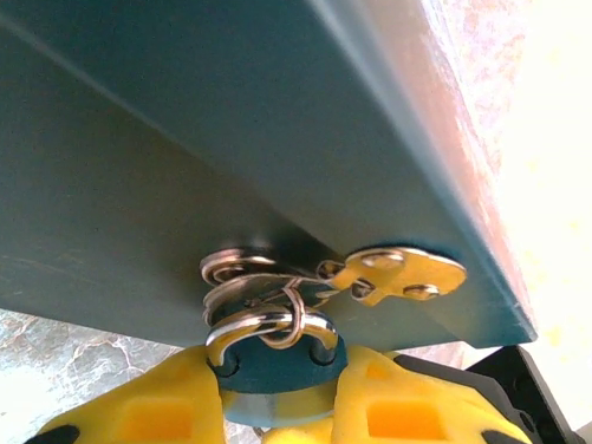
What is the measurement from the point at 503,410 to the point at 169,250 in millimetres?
111

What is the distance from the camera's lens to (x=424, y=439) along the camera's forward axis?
62mm

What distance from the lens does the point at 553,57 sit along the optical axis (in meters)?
0.611

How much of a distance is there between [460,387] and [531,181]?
1.844ft

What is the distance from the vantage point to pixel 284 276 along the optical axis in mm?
77

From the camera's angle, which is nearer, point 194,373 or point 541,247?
point 194,373

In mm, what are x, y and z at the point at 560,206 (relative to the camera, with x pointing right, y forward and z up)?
(336, 604, 21)

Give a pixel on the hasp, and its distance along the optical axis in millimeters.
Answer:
(397,273), 71 millimeters

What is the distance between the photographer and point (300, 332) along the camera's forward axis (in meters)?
0.078

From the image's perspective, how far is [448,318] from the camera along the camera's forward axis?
0.098 metres

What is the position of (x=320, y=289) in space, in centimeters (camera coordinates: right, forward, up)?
(0.4, 8.5, -1.2)

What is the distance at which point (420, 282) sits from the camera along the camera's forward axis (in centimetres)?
7.4

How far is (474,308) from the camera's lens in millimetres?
93

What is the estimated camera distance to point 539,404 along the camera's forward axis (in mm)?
152

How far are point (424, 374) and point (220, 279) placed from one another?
3.25 inches

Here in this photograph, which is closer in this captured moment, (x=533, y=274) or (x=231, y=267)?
(x=231, y=267)

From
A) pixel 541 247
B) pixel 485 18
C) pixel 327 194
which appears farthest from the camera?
pixel 541 247

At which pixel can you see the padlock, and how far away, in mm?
[280,360], 83 mm
